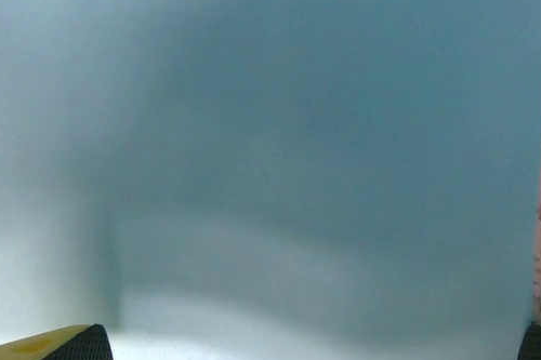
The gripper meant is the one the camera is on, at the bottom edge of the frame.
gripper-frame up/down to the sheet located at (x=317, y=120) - 4.7 cm up
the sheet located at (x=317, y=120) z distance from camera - 8.5 cm
